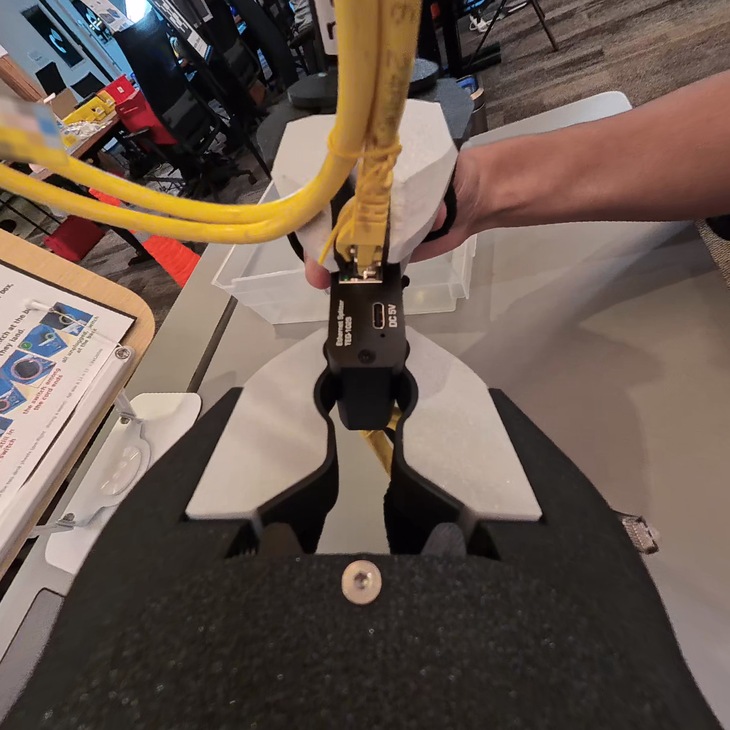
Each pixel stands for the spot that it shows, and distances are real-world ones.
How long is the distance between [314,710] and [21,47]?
707.1cm

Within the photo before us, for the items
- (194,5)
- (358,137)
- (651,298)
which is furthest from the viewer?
(194,5)

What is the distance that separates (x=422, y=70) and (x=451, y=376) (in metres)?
0.15

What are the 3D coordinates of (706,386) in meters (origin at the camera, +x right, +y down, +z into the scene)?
(0.247, 0.015, 0.234)

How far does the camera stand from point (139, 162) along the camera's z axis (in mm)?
3905

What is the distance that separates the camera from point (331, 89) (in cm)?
14.5

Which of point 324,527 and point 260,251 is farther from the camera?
point 260,251

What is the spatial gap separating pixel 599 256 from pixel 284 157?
0.34 metres

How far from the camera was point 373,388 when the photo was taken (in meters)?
0.10

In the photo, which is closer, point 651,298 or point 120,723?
point 120,723

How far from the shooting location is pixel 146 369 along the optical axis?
0.55 m

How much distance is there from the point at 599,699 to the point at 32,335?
17.38 inches

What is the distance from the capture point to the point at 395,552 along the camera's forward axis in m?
0.26

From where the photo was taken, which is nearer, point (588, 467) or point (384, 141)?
point (384, 141)

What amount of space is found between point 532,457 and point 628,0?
313.2cm

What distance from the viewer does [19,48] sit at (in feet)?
12.99

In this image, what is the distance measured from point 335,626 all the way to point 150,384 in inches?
22.99

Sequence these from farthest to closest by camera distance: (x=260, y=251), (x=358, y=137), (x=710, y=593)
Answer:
(x=260, y=251), (x=710, y=593), (x=358, y=137)

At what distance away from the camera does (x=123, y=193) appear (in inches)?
4.04

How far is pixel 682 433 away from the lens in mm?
227

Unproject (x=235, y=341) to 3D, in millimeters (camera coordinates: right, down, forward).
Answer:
(-195, -36, 490)

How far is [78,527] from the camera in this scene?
40.2 centimetres

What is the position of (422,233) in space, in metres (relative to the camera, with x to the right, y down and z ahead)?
(0.018, -0.041, 0.099)
